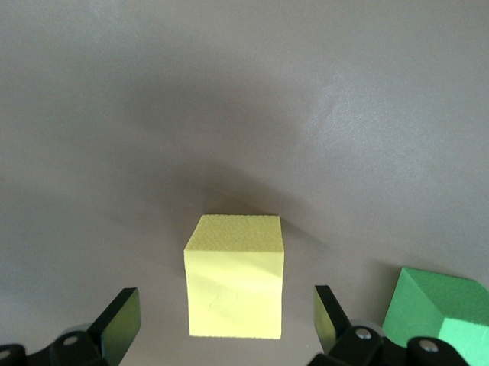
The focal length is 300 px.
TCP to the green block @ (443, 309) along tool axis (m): 0.022
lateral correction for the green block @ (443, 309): right
